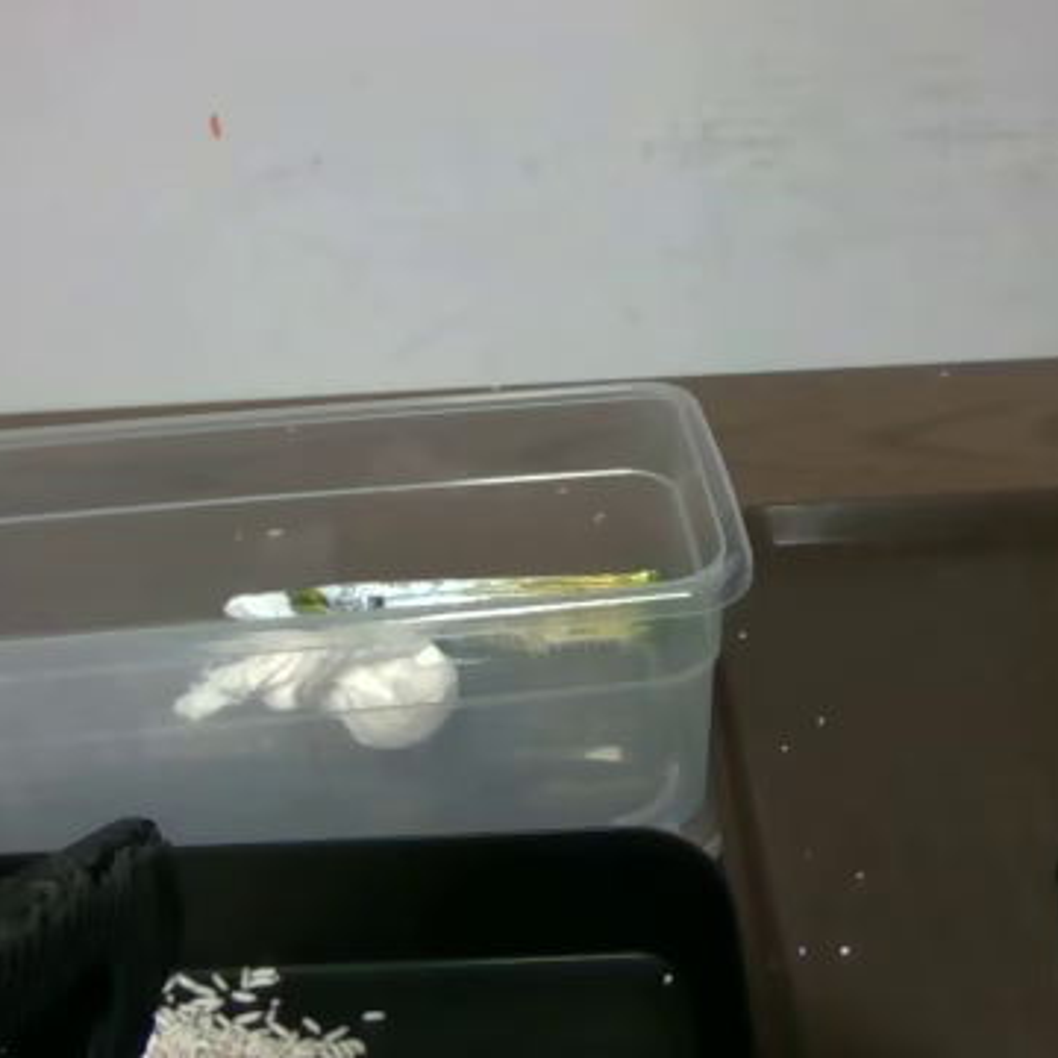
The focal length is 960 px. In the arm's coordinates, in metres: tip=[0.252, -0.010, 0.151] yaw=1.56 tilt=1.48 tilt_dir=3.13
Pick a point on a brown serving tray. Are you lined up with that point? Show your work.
Brown serving tray: at (1030, 659)
Going straight down, the gripper lands: below the image
Error right in the image ~ 0.158 m
Error up in the image ~ 0.225 m
Image right, in the arm's axes = (cos(yaw), sin(yaw)) = (cos(1.56), sin(1.56)) = (0.011, 1.000)
Image up, in the arm's axes = (-sin(yaw), cos(yaw)) = (-1.000, 0.011)
Move = error right * image right + error up * image up = 0.158 * (0.011, 1.000) + 0.225 * (-1.000, 0.011) = (-0.223, 0.160) m
New position = tip + move = (0.252, -0.010) + (-0.223, 0.160) = (0.029, 0.150) m
Length of the move = sqrt((-0.223)**2 + 0.160**2) = 0.274 m
Lined up (within 0.02 m)? 0.274 >= 0.02, so no
